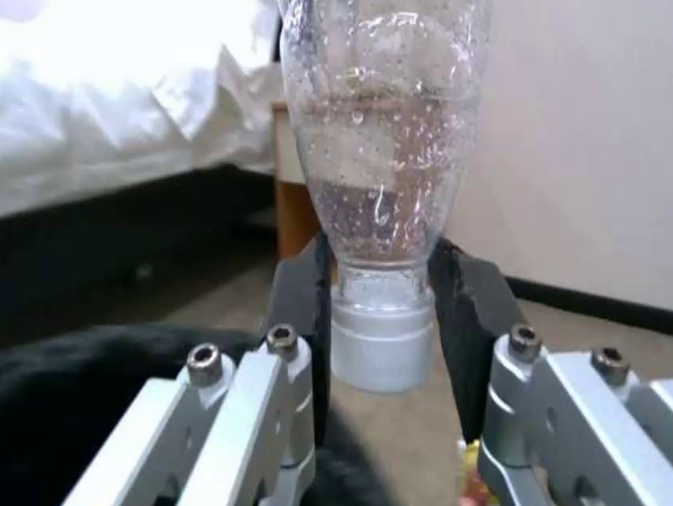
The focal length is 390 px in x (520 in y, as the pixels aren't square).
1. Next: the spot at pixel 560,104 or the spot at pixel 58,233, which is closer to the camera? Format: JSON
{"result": "spot at pixel 58,233"}
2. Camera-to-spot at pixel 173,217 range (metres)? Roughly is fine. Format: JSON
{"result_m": 0.96}
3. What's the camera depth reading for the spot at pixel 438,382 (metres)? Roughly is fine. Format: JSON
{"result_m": 0.82}
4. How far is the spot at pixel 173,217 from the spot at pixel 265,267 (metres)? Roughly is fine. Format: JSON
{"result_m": 0.47}
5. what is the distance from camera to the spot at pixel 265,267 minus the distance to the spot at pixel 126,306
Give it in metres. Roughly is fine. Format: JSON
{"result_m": 0.22}
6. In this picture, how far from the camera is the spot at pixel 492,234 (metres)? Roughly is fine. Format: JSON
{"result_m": 1.14}
